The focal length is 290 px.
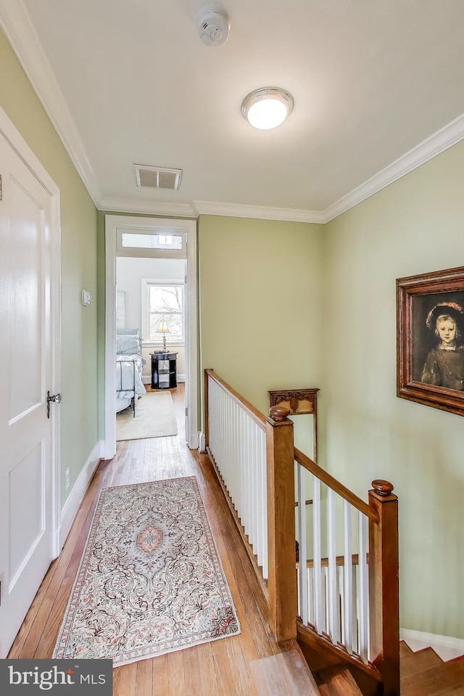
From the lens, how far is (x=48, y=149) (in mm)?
1612

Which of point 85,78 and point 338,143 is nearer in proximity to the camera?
point 85,78

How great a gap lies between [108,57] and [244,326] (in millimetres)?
2265

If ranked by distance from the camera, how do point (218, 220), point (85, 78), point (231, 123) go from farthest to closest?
1. point (218, 220)
2. point (231, 123)
3. point (85, 78)

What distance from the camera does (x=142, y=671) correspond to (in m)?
1.12

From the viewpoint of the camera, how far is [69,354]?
2039mm

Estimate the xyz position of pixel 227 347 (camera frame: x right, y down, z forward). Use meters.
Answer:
(-0.05, -0.01, 3.15)

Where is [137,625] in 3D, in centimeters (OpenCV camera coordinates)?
(-42, 123, 128)

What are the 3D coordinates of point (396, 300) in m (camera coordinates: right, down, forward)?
(1.35, -0.39, 2.36)

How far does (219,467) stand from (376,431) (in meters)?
1.47

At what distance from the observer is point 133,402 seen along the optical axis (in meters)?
4.46

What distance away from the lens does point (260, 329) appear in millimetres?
3232

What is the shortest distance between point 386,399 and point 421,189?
1.67m

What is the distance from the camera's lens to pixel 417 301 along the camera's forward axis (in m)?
2.20

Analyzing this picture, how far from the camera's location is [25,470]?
4.48 ft

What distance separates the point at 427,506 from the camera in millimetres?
2146

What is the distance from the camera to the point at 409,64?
1431 millimetres

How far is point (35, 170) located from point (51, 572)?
82.3 inches

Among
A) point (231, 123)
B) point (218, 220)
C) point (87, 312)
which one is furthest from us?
point (218, 220)

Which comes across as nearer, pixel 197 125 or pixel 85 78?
pixel 85 78

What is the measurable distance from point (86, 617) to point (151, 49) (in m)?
2.63

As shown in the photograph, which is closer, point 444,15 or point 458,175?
point 444,15

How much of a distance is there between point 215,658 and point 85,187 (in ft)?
10.3
